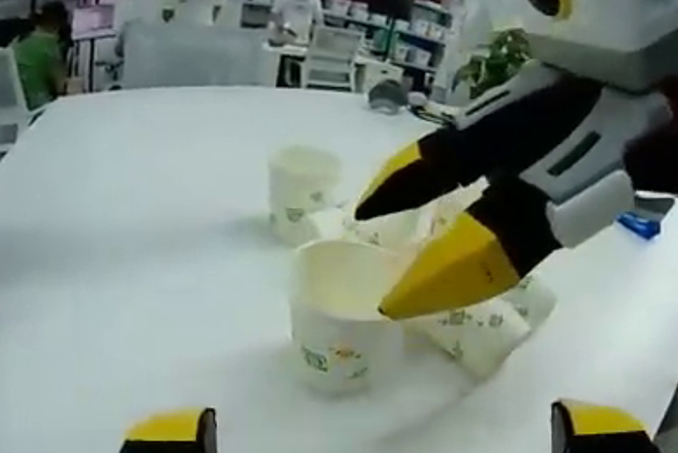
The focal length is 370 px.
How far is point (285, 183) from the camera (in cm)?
32.4
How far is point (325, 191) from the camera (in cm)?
33.9
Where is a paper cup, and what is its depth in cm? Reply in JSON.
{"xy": [347, 342], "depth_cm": 18.9}
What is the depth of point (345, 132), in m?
0.758
